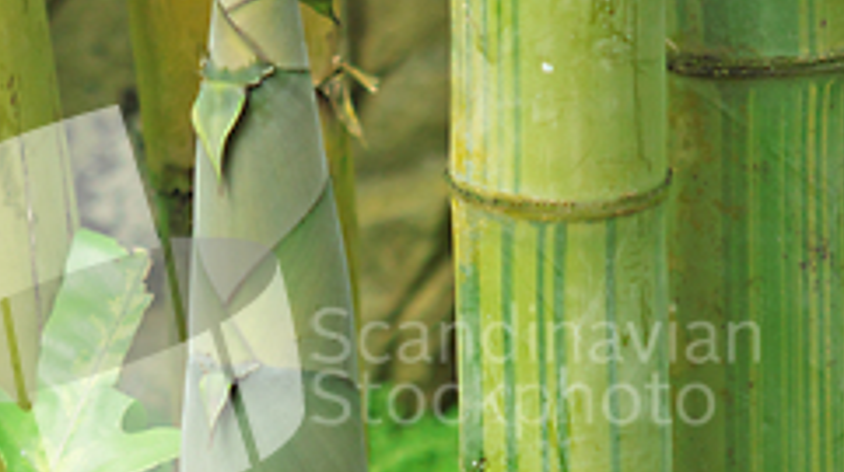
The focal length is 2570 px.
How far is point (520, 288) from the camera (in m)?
0.939
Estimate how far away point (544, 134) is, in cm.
92.2
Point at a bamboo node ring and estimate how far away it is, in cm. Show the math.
Pixel: (562, 204)
Endpoints: (453, 194), (660, 204)
Size in pixels = √((660 - 453)² + (204 - 194)²) = 207 px
Actual size ≈ 7.4 cm
Distance = focal length × actual size / size in pixels = 2570 × 7.4 / 207 = 91.9 cm
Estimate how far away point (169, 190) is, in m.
1.203
